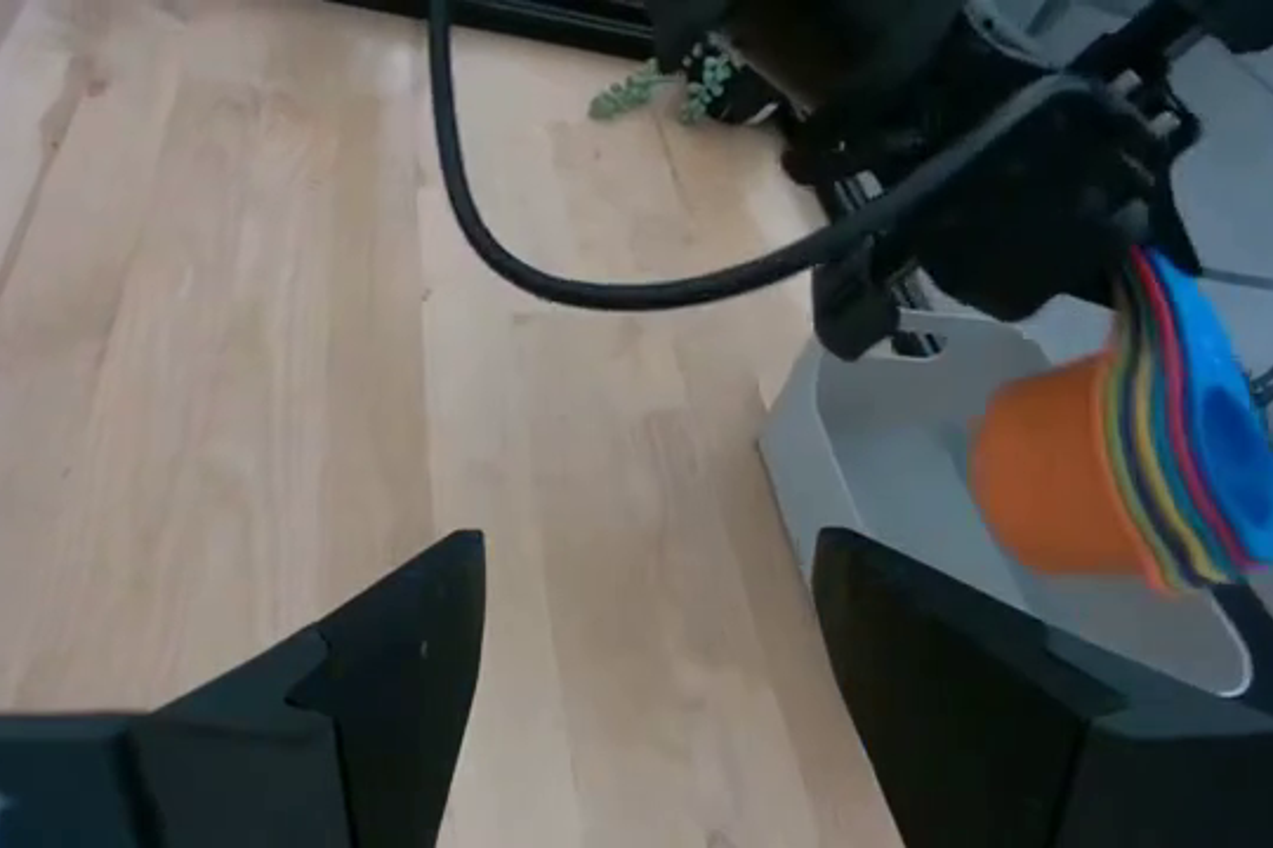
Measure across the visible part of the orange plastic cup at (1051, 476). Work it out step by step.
Actual size ≈ 7.0 cm
Edge pixels: (1030, 377), (1072, 573)
Size in the image = √((1072 - 1030)² + (573 - 377)²) = 200 px
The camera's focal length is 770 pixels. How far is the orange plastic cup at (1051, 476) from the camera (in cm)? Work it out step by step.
Depth = focal length × actual size / size in the image = 770 × 7.0 / 200 = 26.9 cm
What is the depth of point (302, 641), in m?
0.071
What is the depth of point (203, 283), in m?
0.370
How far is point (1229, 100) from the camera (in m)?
3.602
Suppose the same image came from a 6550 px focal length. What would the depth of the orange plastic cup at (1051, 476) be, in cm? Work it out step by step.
Depth = focal length × actual size / size in the image = 6550 × 7.0 / 200 = 229.2 cm
